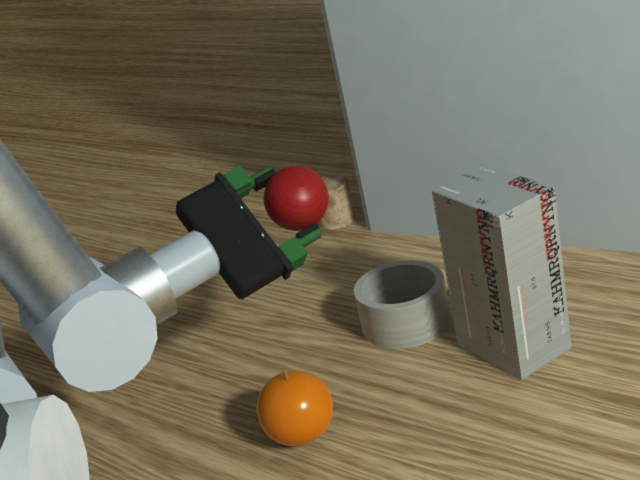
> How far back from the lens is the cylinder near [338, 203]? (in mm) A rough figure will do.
1229
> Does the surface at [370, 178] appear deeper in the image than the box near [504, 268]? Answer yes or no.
Yes.
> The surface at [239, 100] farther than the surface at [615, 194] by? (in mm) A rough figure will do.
746
